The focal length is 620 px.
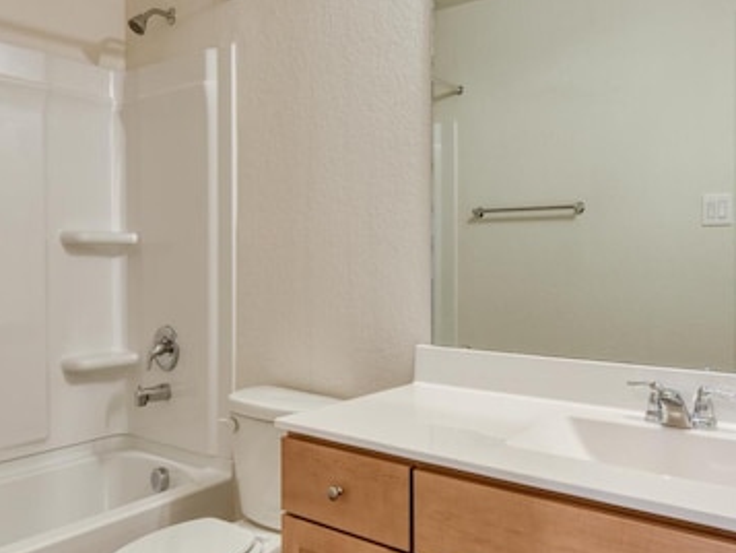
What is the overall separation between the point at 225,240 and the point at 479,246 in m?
0.99

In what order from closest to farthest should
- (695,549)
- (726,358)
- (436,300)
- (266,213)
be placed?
(695,549) < (726,358) < (436,300) < (266,213)

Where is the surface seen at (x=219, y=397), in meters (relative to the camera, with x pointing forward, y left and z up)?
(2.26, 0.51, -0.42)

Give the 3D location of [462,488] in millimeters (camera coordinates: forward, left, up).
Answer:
(1012, -160, -346)

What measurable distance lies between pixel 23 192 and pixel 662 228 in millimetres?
2134

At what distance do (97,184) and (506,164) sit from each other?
171 cm

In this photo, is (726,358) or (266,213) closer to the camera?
(726,358)

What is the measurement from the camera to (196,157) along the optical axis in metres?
2.26

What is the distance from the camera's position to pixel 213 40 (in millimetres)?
2244

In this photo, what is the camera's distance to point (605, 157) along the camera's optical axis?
1.36 meters

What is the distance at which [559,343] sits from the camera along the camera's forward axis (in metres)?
1.42

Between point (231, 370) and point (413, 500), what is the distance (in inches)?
50.2

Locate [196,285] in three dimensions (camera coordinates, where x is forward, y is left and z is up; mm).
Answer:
(2281, 595, -29)

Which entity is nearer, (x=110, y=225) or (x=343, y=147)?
(x=343, y=147)

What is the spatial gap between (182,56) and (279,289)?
98 cm

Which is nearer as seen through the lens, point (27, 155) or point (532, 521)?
point (532, 521)

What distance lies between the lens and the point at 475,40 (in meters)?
1.57

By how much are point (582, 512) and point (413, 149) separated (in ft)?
3.54

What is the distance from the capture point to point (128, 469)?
250 centimetres

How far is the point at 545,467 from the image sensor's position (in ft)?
3.10

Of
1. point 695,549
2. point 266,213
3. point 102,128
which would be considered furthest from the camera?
point 102,128

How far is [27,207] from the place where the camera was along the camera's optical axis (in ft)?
7.69

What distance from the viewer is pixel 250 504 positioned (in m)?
1.95
